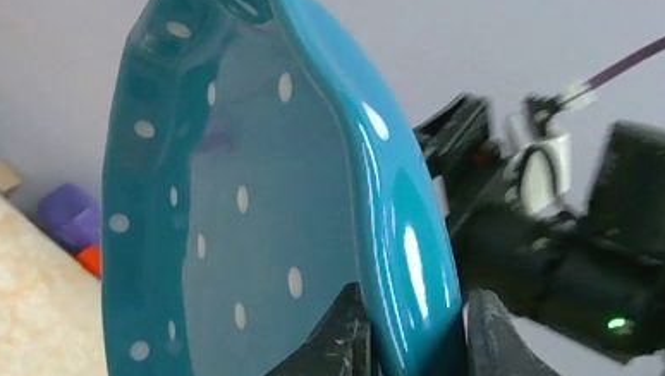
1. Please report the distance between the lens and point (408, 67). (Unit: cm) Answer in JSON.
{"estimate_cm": 66.3}
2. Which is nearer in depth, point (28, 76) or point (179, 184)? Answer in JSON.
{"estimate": "point (179, 184)"}
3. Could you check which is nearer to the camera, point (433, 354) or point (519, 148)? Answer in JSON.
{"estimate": "point (433, 354)"}
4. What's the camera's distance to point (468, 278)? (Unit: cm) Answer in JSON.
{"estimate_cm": 39.9}
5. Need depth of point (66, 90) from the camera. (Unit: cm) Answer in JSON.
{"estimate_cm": 71.9}
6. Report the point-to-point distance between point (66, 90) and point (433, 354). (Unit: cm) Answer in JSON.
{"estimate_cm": 66.0}
